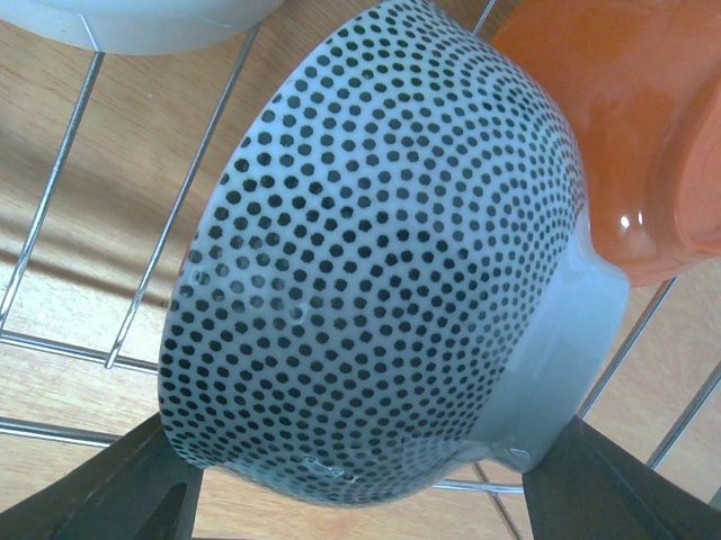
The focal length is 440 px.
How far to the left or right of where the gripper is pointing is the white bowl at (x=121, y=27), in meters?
Should be 0.050 m to the left.
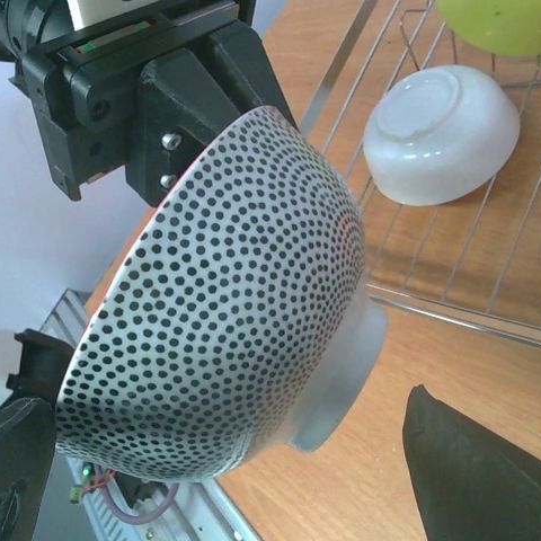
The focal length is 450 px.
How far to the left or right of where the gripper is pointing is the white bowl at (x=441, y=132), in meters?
Should be 0.143 m to the right.
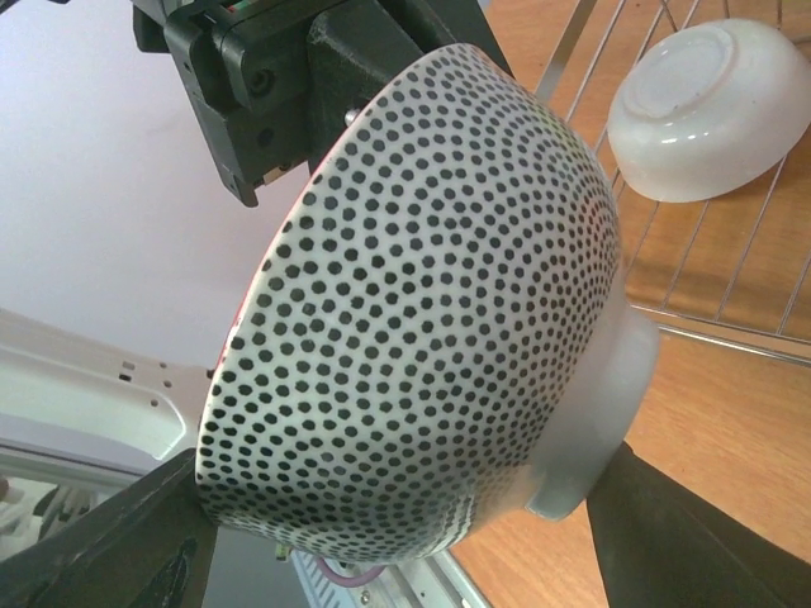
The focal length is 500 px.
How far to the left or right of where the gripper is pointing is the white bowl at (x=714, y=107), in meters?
Should be 0.163 m to the right.
